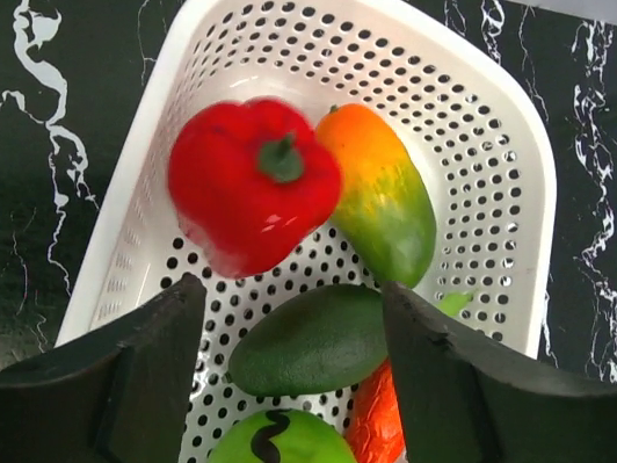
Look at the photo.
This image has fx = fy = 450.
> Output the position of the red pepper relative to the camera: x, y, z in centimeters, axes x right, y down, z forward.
-2.0, -1.9, 19.4
